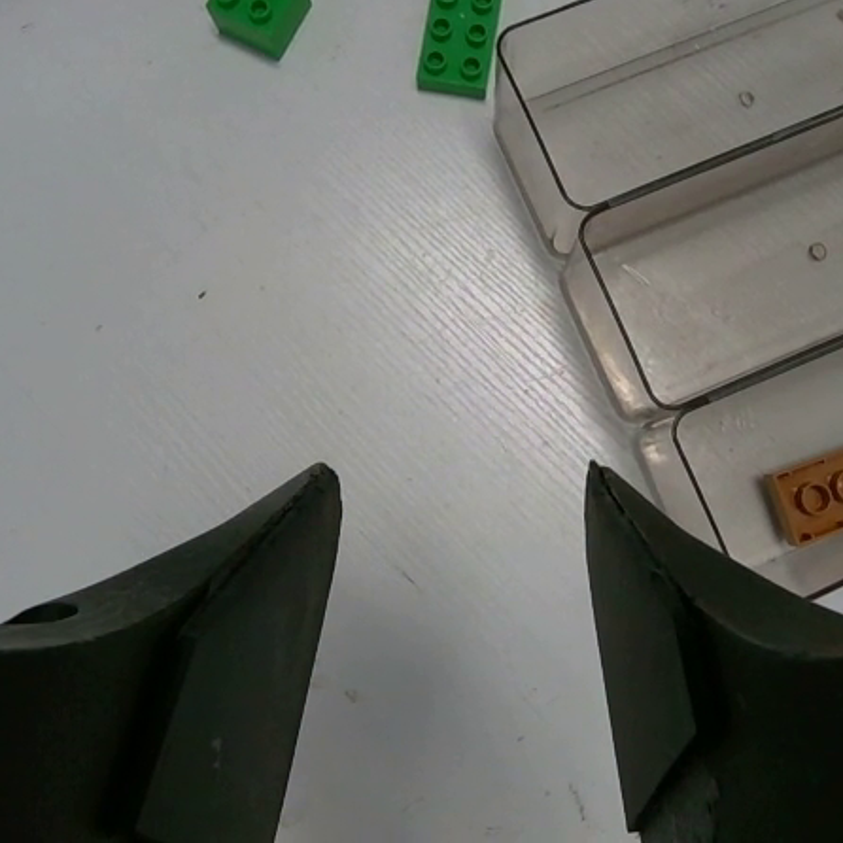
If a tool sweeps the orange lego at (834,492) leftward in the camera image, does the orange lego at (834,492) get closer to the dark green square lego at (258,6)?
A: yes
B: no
A
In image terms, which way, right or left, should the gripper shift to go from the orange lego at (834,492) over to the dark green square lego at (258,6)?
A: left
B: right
A
